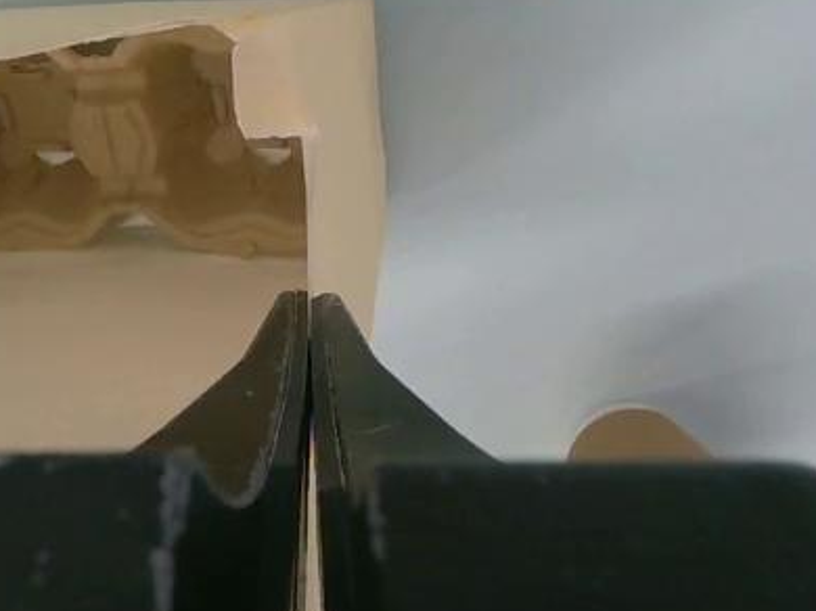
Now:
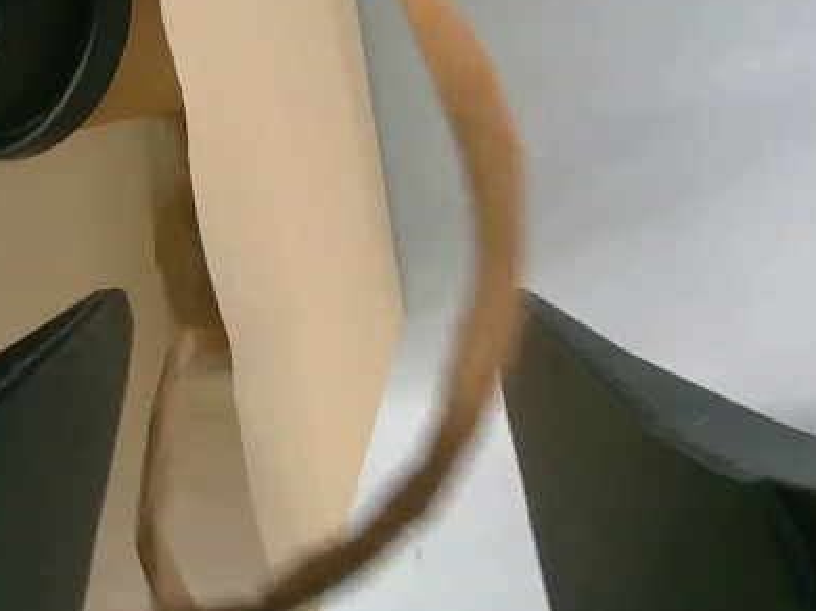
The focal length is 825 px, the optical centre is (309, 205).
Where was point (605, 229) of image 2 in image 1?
[478, 165]
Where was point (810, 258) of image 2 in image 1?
[669, 171]
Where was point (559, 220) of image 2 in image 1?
[433, 162]
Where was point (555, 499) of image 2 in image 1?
on the gripper
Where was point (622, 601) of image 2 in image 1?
on the gripper
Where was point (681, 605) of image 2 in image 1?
on the gripper
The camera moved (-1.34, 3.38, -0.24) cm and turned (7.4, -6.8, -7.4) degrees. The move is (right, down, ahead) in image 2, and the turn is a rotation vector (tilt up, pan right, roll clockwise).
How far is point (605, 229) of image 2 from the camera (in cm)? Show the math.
In image 1: (478, 165)
Lens distortion: small
With the camera's turn undone = (478, 165) rotated by (-7.4, 6.8, 7.4) degrees = (581, 301)
Parallax in y = 301 - 229 = 72 px
Pixels from centre = 301 - 205 = 96 px
Depth = (focal length * move down - pixels from centre * move ahead) / parallax = (825 * 3.38 - 96 * (-0.24)) / 72 = (2788.5 - (-23.04)) / 72 = 2811.54 / 72 = 39.0 cm
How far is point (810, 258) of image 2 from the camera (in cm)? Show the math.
In image 1: (669, 171)
Lens distortion: too large to triangulate
Depth by eye ≈ 37.3 cm
